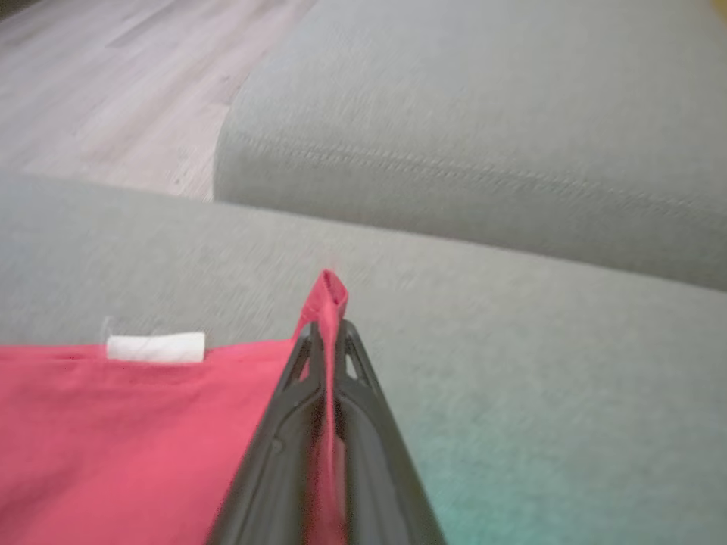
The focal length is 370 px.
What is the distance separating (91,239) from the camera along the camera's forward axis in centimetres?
19.7

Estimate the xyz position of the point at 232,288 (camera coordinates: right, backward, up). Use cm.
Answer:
(-6.3, -17.5, -0.7)

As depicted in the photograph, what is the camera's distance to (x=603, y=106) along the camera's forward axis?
0.323 meters

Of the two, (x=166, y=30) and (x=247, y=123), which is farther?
(x=166, y=30)

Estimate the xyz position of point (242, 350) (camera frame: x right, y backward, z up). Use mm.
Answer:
(-49, -146, -32)

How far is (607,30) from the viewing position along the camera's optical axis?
398mm

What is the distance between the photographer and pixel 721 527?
0.382 feet

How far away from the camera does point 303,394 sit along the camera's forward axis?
3.04 inches

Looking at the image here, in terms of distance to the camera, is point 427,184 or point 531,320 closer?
point 531,320

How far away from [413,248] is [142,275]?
0.143 metres

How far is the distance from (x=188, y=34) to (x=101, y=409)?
5.316 ft

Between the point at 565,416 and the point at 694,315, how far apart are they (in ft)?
0.343

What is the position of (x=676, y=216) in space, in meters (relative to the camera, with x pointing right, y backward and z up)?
(0.226, -0.292, 0.040)

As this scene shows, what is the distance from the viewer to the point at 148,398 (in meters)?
0.124

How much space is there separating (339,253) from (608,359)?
12.9 centimetres

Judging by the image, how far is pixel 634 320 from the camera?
0.181 m

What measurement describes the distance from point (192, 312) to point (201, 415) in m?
0.056

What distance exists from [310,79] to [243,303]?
270mm

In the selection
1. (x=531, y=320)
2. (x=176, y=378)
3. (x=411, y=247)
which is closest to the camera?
(x=176, y=378)

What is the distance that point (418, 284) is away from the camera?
186 millimetres

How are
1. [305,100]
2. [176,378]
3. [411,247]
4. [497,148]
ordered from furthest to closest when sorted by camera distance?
1. [305,100]
2. [497,148]
3. [411,247]
4. [176,378]

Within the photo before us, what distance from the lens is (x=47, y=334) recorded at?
5.80 inches

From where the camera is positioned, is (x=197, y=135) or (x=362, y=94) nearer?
(x=362, y=94)
